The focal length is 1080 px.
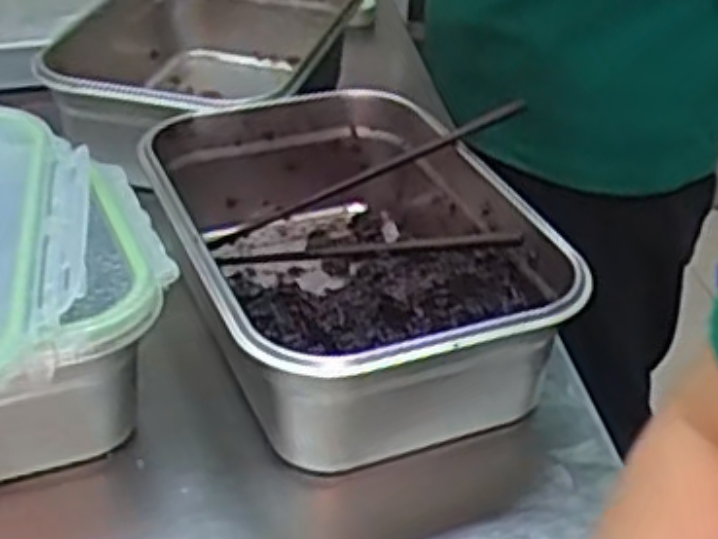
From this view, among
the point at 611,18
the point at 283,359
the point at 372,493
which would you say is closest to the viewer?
the point at 283,359

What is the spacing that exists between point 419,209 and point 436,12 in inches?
10.63

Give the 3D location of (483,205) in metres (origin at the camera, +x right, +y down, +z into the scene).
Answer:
(0.076, -0.039, 0.659)

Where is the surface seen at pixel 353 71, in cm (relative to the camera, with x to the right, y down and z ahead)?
(-0.6, -21.2, 116.0)

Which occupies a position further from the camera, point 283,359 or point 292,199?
point 292,199

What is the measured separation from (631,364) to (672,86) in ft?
1.103

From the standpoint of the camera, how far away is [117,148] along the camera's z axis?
0.811m

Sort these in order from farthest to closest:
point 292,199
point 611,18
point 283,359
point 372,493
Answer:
point 611,18 → point 292,199 → point 372,493 → point 283,359

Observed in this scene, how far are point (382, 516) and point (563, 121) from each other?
1.676 feet

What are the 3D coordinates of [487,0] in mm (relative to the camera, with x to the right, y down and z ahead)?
(112, -235, 950)

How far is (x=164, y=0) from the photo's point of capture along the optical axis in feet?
3.303

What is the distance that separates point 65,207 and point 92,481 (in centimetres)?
14.9

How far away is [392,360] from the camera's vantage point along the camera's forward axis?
51.4 cm

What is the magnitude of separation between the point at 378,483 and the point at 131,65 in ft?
1.964

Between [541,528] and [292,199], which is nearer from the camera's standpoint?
[541,528]

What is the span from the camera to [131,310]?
1.744ft

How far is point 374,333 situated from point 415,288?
0.039 metres

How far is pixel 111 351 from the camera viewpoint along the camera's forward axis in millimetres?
524

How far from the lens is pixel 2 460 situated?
54.7cm

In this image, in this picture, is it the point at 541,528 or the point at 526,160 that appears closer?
the point at 541,528

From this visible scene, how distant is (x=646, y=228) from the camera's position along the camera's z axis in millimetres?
1077

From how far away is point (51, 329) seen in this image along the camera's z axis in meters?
0.505

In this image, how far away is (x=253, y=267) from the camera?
2.323 feet
